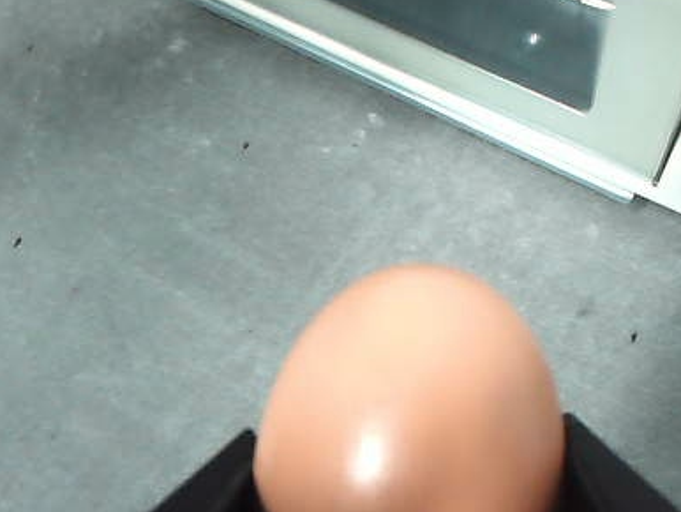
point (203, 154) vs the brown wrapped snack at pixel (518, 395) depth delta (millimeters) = can't see any brown wrapped snack
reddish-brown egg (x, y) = (408, 461)
